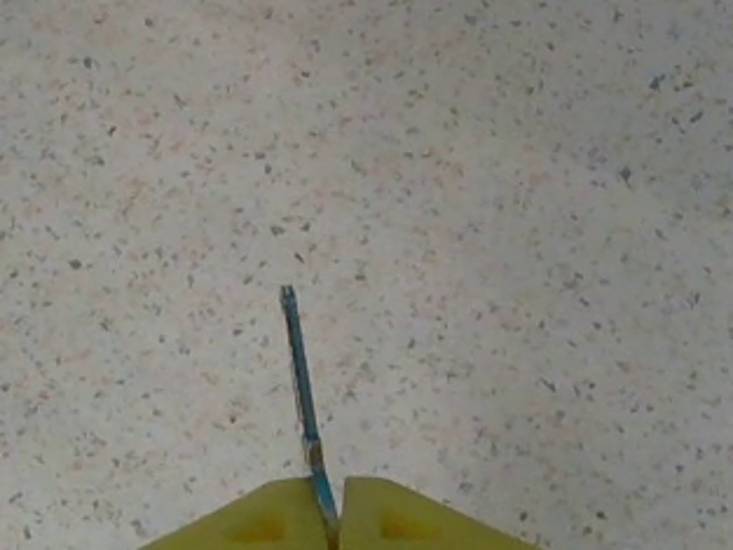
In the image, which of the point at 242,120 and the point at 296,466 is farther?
the point at 242,120

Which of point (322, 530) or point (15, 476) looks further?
point (15, 476)

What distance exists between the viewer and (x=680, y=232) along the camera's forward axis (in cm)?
27.8

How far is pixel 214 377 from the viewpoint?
29.3 centimetres

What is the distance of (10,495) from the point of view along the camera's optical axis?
11.68 inches

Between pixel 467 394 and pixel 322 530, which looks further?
pixel 467 394

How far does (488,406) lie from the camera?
0.278 metres

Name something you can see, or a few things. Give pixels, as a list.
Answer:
- key (303,392)

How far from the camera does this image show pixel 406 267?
289mm

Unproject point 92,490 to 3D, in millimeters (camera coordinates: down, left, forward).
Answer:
(68, 87, 292)

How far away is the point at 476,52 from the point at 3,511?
0.213 meters

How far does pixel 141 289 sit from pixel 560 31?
0.161m

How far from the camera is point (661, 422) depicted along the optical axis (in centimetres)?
26.9

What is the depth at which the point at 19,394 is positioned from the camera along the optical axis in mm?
303

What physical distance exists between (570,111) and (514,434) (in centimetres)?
10.1

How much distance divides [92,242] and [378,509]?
0.799ft

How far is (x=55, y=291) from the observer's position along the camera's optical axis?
30.8 cm

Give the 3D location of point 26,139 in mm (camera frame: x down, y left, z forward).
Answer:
(-49, 122, 320)
